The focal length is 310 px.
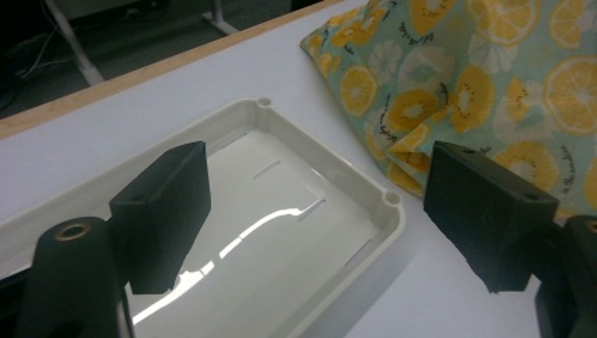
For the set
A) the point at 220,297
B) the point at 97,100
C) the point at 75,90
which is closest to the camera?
the point at 220,297

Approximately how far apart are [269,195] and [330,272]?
91 millimetres

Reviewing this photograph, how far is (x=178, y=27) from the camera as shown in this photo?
183.2cm

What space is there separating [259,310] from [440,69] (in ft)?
0.793

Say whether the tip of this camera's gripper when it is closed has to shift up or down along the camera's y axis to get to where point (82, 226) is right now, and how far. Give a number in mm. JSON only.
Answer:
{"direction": "down", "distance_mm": 17}

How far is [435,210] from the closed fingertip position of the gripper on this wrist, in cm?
4.5

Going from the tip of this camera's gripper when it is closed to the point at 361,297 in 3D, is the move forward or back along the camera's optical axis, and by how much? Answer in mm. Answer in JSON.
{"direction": "forward", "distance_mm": 128}

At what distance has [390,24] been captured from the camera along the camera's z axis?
0.950 ft

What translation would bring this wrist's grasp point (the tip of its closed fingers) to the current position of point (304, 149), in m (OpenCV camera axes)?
(0.002, -0.015, 0.201)

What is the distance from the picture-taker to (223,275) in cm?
24.1

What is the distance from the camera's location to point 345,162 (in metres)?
0.274

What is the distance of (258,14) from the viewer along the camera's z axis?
1.956 meters

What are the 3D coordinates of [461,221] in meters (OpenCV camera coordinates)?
(0.047, 0.015, 0.088)

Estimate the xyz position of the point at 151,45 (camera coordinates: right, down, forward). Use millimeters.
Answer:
(-820, -689, 1693)

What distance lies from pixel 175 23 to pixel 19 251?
196.4cm

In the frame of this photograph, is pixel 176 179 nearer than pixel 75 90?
Yes

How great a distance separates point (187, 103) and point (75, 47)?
143.8cm

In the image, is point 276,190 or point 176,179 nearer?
point 176,179

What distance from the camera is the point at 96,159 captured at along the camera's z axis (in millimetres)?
309

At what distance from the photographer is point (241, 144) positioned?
1.084 feet

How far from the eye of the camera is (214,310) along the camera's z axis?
225 mm

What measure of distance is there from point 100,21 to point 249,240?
2.072 m

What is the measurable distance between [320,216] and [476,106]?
155 mm

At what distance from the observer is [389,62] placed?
0.961 feet

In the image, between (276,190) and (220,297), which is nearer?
(220,297)

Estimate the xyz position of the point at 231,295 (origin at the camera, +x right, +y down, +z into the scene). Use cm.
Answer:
(-5.1, 9.6, 23.2)

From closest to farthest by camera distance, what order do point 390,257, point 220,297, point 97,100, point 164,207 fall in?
point 164,207 < point 220,297 < point 390,257 < point 97,100
